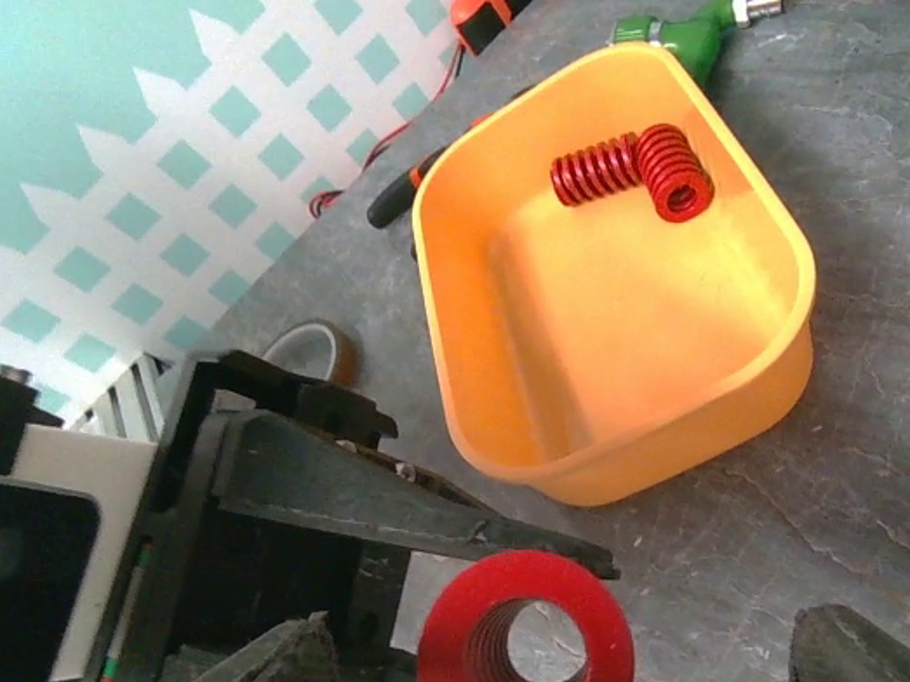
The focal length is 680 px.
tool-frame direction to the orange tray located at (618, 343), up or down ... down
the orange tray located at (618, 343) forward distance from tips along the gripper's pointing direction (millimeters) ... 259
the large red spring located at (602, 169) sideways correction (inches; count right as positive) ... +1.2
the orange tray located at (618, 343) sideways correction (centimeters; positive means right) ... +3.6
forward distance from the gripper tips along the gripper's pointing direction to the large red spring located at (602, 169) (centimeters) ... 33.0
